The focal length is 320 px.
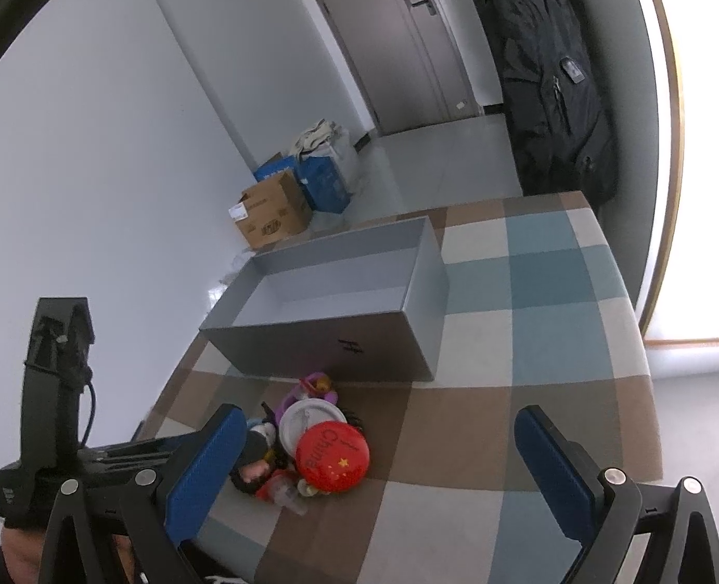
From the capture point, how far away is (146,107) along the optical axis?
2.846ft

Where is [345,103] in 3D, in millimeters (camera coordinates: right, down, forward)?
(-132, -1450, 2159)

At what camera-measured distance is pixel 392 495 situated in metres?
0.146

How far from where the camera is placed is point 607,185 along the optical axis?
362mm

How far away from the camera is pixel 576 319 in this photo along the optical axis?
0.174 metres

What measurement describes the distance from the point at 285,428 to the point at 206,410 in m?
0.130

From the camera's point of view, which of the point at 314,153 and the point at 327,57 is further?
the point at 327,57

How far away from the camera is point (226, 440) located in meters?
0.088

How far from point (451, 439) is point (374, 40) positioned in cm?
259.8

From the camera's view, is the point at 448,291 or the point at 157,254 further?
the point at 157,254

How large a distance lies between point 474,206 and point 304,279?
19.7 centimetres

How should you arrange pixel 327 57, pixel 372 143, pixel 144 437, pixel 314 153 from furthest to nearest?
pixel 372 143 → pixel 327 57 → pixel 314 153 → pixel 144 437

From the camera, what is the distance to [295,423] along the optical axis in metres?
0.180

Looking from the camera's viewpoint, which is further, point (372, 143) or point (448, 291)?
point (372, 143)

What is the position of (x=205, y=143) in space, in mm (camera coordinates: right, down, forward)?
(-650, -625, 1131)

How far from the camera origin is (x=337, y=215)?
1361 millimetres

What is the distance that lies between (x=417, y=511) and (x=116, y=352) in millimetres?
1072

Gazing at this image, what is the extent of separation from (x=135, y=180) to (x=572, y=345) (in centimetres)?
124.8

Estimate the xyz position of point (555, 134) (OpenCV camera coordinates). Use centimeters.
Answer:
(26.7, -22.8, 34.9)

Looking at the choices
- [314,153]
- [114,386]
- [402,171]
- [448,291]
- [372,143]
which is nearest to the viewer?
[448,291]

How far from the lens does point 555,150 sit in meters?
0.365

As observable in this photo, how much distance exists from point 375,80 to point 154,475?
8.729 feet

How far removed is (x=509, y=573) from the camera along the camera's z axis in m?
0.089
